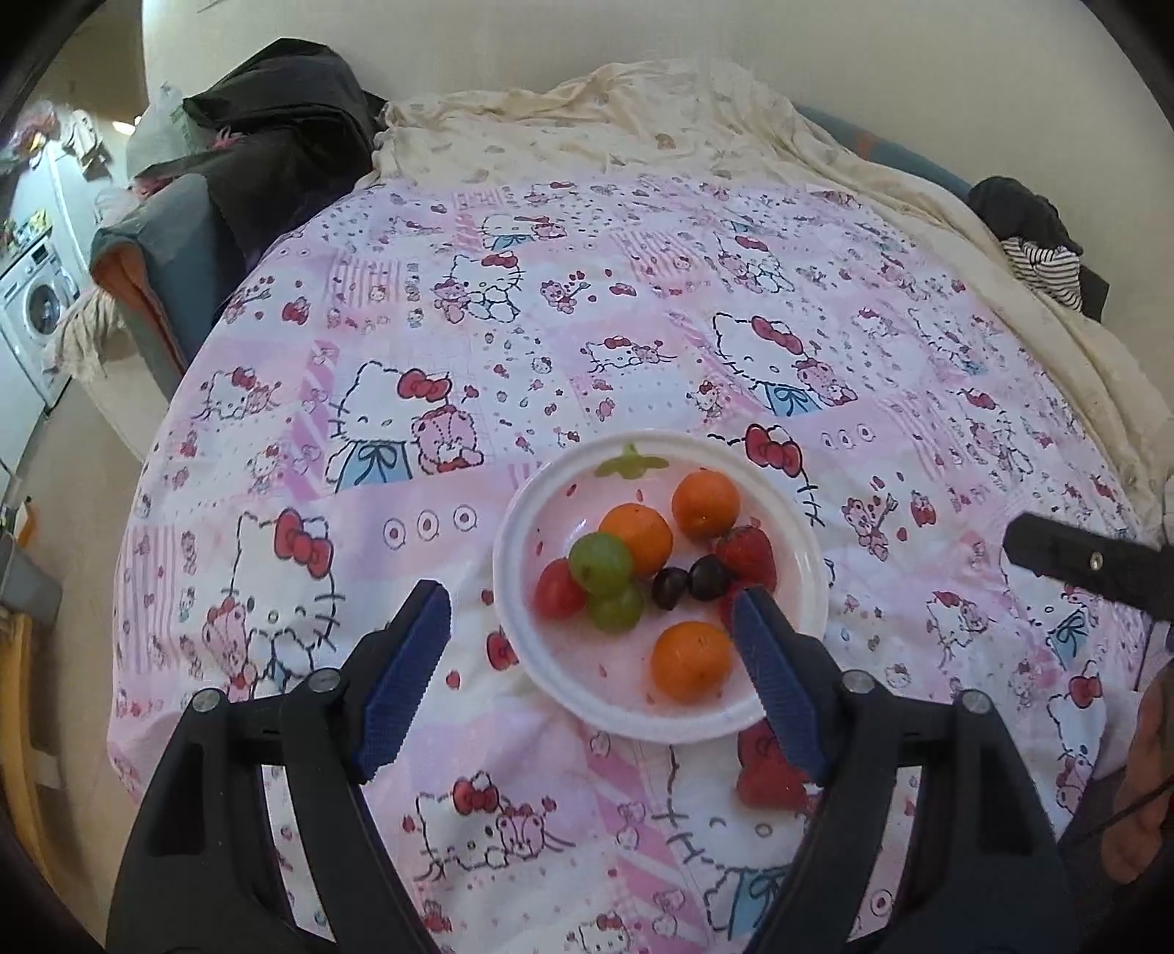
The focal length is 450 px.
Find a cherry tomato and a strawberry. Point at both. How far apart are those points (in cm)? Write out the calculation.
Cherry tomato: pixel (557, 587), depth ≈ 23.4 cm
Strawberry: pixel (748, 551), depth ≈ 25.6 cm
Difference across the image ≈ 11.3 cm
Depth difference = 25.6 − 23.4 = 2.2 cm
Distance = √(difference across the image² + depth difference²) = √(11.3² + 2.2²) = 11.5 cm
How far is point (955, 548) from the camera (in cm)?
26.9
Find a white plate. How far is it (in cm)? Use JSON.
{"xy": [513, 587], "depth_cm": 23.6}
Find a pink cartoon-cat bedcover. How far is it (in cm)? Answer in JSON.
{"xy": [439, 366], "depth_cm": 34.6}
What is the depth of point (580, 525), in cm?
28.3
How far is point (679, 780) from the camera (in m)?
0.19
